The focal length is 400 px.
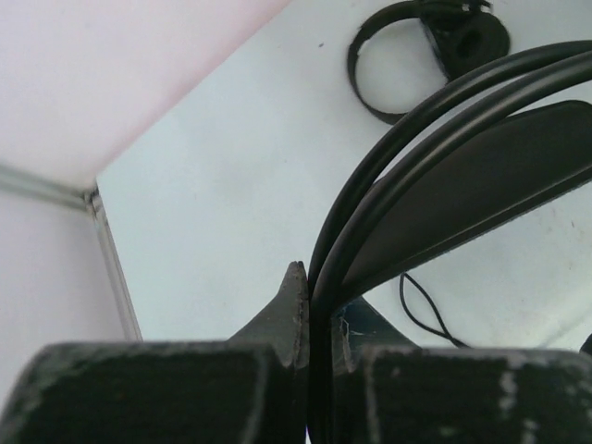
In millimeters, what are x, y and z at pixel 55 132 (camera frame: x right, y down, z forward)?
(-357, -134, 623)

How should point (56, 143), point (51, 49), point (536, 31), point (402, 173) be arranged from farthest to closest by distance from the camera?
point (56, 143) → point (51, 49) → point (536, 31) → point (402, 173)

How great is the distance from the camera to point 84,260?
0.69m

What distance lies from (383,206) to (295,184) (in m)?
0.42

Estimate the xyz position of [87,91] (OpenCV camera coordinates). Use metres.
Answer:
(-0.296, -0.187, 0.589)

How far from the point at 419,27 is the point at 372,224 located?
47.7 centimetres

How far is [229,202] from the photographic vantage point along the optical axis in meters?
0.56

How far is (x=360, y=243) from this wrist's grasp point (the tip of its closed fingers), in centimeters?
5.7

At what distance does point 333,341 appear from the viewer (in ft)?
0.26

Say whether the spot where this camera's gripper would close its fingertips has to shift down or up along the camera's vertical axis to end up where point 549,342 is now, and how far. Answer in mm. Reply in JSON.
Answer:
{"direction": "down", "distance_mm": 92}

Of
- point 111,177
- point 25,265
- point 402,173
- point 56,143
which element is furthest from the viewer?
point 111,177

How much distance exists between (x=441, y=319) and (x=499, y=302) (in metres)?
0.06

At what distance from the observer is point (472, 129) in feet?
0.29

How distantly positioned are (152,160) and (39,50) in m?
0.20

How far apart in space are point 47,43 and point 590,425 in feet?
2.09

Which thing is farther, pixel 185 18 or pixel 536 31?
pixel 185 18

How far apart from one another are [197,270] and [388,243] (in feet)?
1.61

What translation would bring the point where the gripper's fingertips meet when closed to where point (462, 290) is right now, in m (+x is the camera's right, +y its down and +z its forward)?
(0.158, 0.051, 0.238)

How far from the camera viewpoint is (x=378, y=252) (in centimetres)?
9.4

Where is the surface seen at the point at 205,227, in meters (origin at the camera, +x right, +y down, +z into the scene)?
(-0.124, 0.007, 0.567)

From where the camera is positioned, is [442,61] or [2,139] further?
[2,139]

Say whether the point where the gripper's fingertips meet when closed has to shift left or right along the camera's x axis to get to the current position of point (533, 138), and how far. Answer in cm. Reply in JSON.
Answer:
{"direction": "right", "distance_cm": 4.7}

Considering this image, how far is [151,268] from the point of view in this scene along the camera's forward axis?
598 mm

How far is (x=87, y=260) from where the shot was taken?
0.69m

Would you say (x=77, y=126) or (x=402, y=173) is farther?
(x=77, y=126)

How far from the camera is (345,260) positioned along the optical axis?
0.310 ft

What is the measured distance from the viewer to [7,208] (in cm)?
62.9
